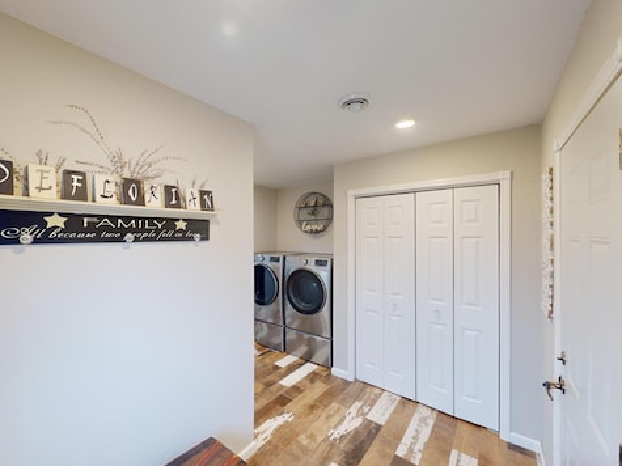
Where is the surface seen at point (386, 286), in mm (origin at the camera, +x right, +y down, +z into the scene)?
(671, 497, 2817)

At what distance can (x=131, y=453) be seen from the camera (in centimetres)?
123

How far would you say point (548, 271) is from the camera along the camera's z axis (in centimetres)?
177

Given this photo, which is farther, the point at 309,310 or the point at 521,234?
the point at 309,310

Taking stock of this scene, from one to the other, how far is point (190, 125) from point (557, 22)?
1.60 m

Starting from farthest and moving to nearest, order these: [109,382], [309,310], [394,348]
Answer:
[309,310] > [394,348] > [109,382]

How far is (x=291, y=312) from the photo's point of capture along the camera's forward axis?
11.4 ft

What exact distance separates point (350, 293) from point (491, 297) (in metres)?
1.15

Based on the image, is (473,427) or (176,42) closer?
(176,42)

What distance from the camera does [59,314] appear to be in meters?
1.00

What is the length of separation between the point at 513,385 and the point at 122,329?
2639 mm

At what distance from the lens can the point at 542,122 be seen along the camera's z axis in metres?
2.13

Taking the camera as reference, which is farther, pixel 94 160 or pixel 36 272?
pixel 94 160

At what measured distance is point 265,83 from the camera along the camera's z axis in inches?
56.9

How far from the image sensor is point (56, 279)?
0.99m

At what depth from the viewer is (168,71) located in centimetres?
128

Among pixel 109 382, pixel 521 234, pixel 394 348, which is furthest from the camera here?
pixel 394 348

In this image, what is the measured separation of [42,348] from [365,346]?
261cm

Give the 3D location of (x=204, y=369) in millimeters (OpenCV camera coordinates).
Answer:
(-626, 789, 1570)

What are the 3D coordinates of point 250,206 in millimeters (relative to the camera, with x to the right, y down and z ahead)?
(-424, -181, 1874)

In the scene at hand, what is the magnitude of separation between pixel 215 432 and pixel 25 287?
4.31 ft

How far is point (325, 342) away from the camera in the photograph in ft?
10.6

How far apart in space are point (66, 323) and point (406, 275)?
249 cm
